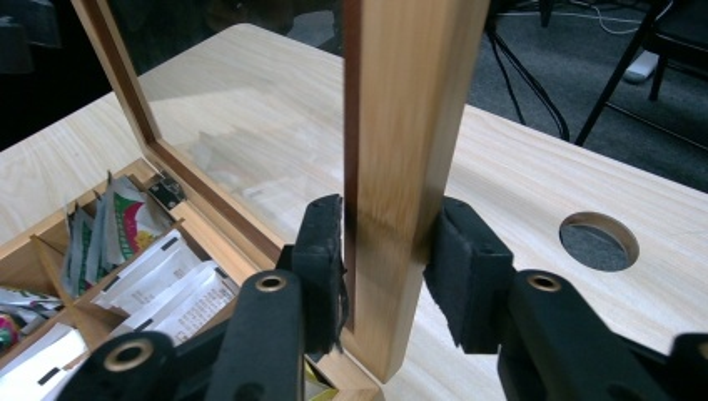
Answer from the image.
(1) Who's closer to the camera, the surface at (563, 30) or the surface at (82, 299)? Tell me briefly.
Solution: That's the surface at (82, 299).
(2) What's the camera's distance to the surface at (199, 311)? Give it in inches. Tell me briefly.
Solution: Depth: 8 inches.
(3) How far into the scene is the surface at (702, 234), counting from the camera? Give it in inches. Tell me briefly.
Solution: 10 inches from the camera.
